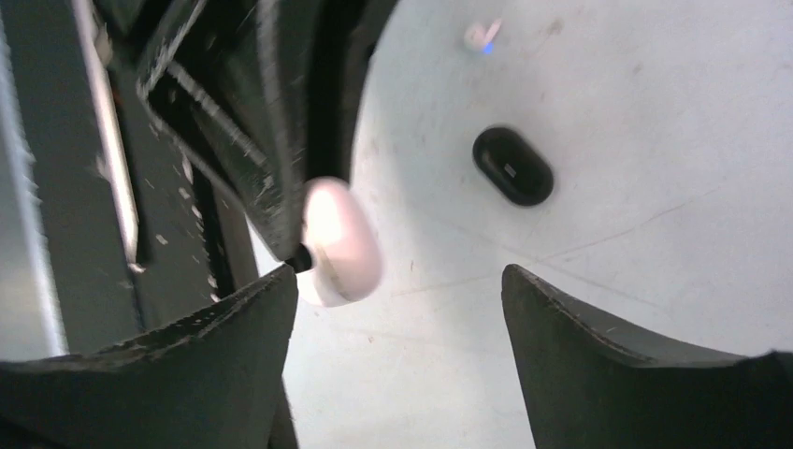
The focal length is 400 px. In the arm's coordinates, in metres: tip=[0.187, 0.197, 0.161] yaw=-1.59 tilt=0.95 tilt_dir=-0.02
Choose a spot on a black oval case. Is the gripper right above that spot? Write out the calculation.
Black oval case: pixel (508, 159)
Where the gripper would land: (399, 262)
Error right in the picture ≈ 0.077 m
Error up in the picture ≈ 0.072 m
Picture right, in the arm's axes = (cos(yaw), sin(yaw)) = (cos(-1.59), sin(-1.59)) = (-0.019, -1.000)
Picture up, in the arm's axes = (-sin(yaw), cos(yaw)) = (1.000, -0.019)
Move = error right × picture right + error up × picture up = 0.077 × (-0.019, -1.000) + 0.072 × (1.000, -0.019) = (0.071, -0.078) m
Target = tip + move = (0.187, 0.197) + (0.071, -0.078) = (0.258, 0.119) m
Length of the move = √(0.071² + (-0.078)²) = 0.105 m
Lined up (within 0.02 m)? 0.105 ≥ 0.02, so no
